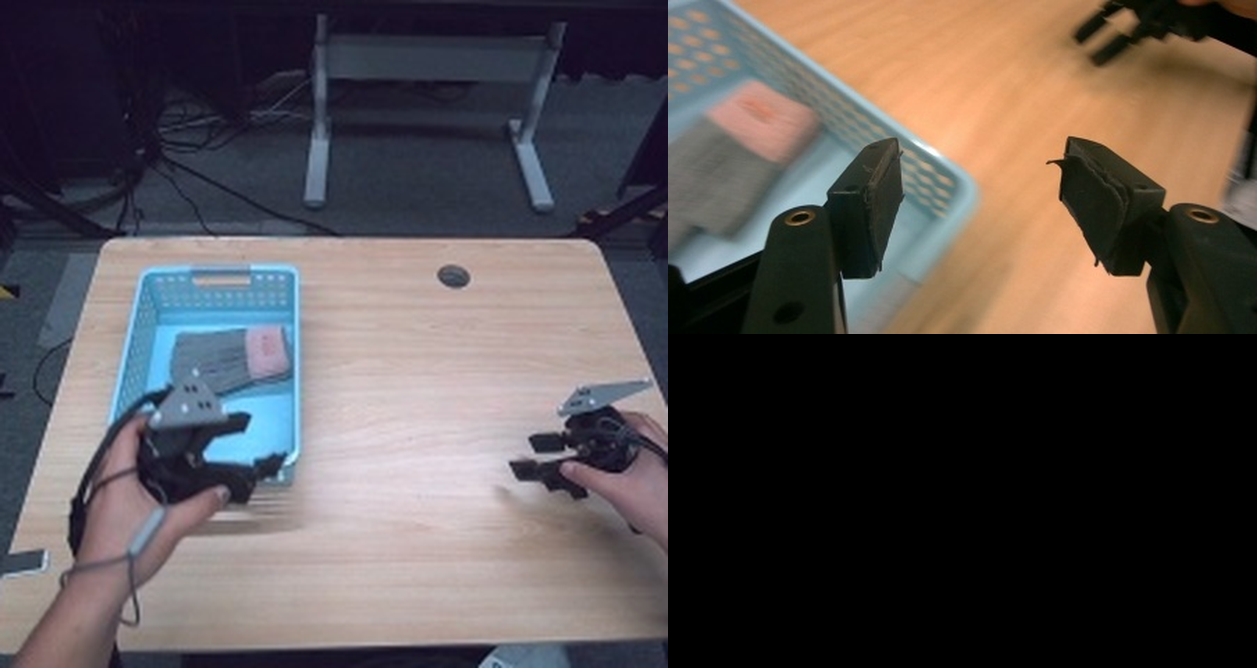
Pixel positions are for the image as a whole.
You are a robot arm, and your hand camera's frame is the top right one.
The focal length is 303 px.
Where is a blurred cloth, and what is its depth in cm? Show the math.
Location: (739, 147)
Endpoints: (683, 133), (761, 198)
Apparent size = √((761 - 683)² + (198 - 133)²) = 102 px
Actual size ≈ 7.9 cm
Distance = focal length · actual size / apparent size = 303 · 7.9 / 102 = 23.5 cm
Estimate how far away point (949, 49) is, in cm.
37.2
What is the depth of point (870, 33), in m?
0.37
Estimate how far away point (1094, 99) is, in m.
0.35
